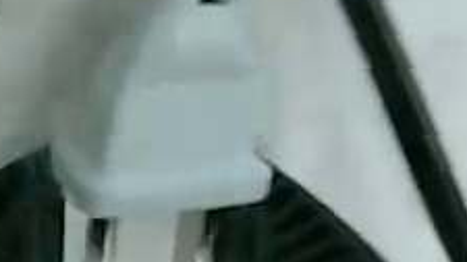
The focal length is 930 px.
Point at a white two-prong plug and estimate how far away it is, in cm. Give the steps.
Location: (158, 132)
Edge pixels: (81, 80), (266, 79)
Span in the image = √((266 - 81)² + (80 - 79)²) = 185 px
Physical span ≈ 2.3 cm
Depth = focal length × physical span / span in the image = 930 × 2.3 / 185 = 11.6 cm
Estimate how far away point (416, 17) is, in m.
0.116
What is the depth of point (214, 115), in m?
0.112
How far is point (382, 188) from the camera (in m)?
0.126
